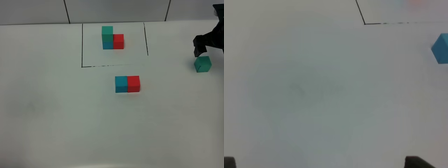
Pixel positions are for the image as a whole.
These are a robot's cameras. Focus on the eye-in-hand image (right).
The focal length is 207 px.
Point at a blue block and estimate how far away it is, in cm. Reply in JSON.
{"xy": [440, 48], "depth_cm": 40.0}
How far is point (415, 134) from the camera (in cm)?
32.0
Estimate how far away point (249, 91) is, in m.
0.345
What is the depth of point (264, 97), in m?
0.341
